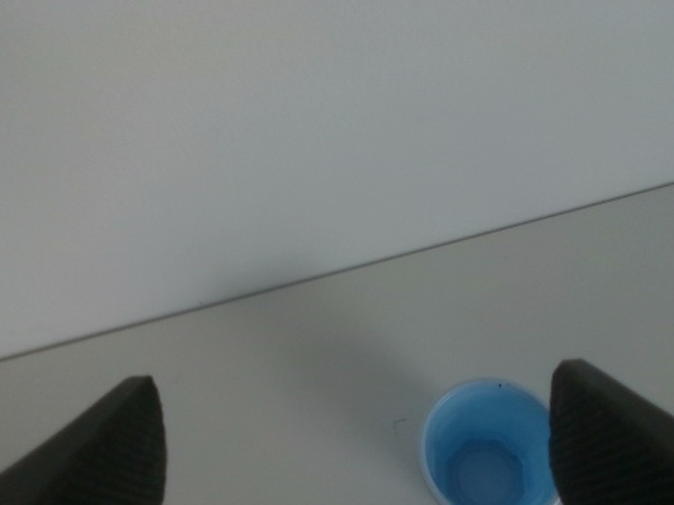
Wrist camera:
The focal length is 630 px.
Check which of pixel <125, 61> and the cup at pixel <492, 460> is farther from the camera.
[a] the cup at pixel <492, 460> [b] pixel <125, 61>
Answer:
[a] the cup at pixel <492, 460>
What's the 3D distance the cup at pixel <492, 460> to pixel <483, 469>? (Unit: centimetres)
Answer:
0.7 cm
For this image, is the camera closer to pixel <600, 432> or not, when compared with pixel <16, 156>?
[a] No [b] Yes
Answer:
[b] Yes
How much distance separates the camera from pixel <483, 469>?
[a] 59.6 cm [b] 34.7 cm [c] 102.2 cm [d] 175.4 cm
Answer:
[b] 34.7 cm
